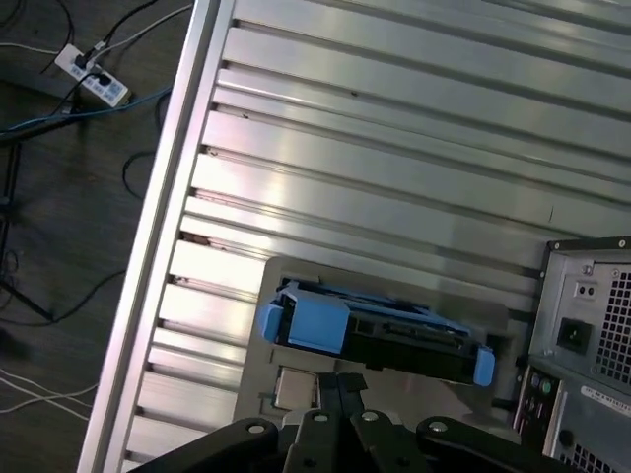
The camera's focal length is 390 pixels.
* **greater camera distance (the spot at (30, 355), the spot at (411, 326)):** The spot at (30, 355).
* **the spot at (411, 326) / the spot at (242, 371) distance:** 8 in.
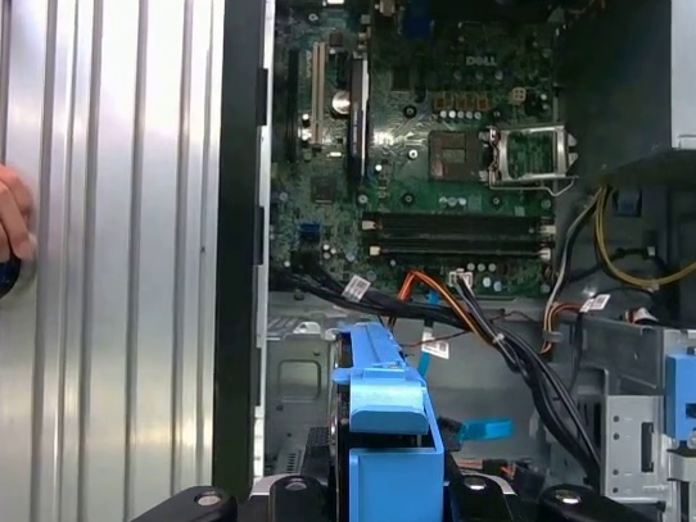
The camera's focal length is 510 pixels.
* **greater camera distance (the spot at (595, 66), the spot at (235, 128)):** The spot at (595, 66).
* **the spot at (434, 358) / the spot at (235, 128) distance:** 10 in.
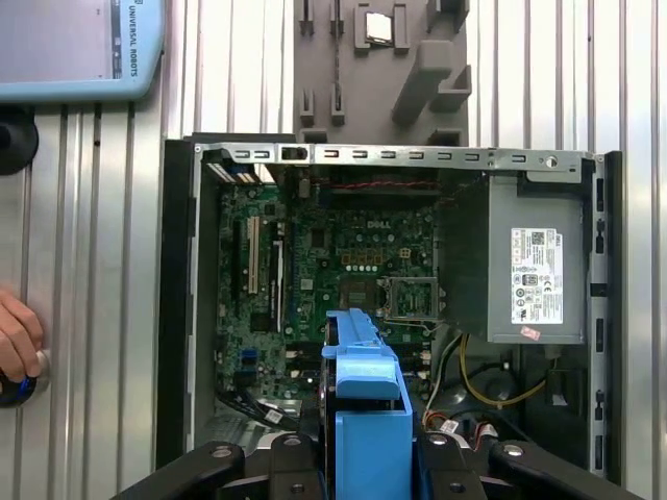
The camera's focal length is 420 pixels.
* **greater camera distance (the spot at (340, 423), the spot at (239, 321)):** The spot at (239, 321).
* **the spot at (487, 329) / the spot at (340, 423) distance:** 10 in.
